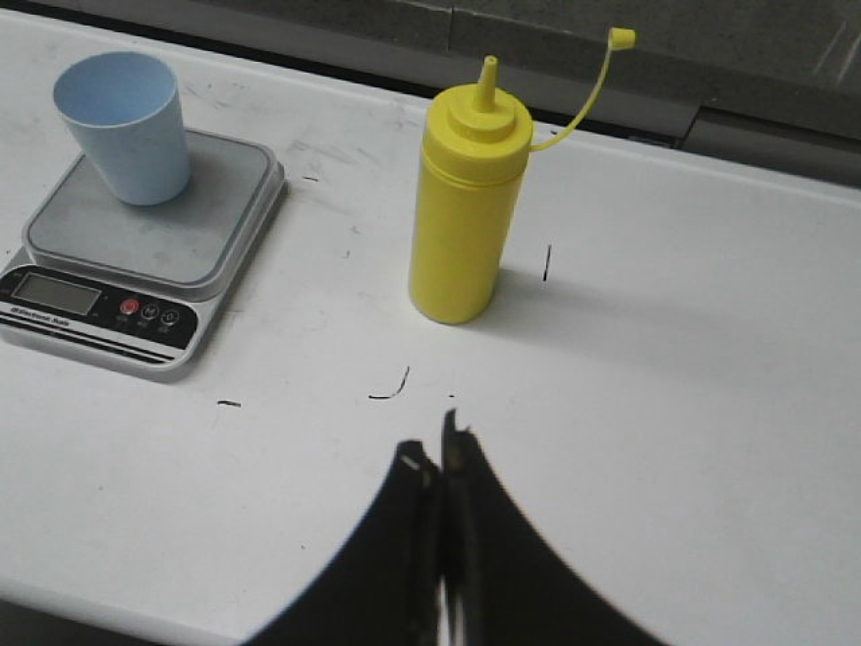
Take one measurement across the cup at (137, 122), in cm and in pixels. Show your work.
True span ≈ 6.8 cm
Edge pixels: (83, 150), (179, 102)
Span in the image = √((179 − 83)² + (150 − 102)²) = 107 px
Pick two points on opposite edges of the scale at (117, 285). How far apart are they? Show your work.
True span ≈ 14.7 cm
Edge pixels: (47, 199), (230, 290)
Span in the image = √((230 − 47)² + (290 − 199)²) = 204 px
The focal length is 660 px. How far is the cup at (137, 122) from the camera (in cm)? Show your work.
Distance = focal length × true span ÷ span in the image = 660 × 6.8 ÷ 107 = 41.9 cm
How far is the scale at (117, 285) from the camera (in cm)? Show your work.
Distance = focal length × true span ÷ span in the image = 660 × 14.7 ÷ 204 = 47.6 cm
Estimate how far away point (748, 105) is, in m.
0.549
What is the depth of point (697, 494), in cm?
42.4
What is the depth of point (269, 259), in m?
0.506
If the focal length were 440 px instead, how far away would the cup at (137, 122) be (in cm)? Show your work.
Distance = focal length × true span ÷ span in the image = 440 × 6.8 ÷ 107 = 28.0 cm
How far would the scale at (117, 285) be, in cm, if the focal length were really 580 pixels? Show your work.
Distance = focal length × true span ÷ span in the image = 580 × 14.7 ÷ 204 = 41.8 cm
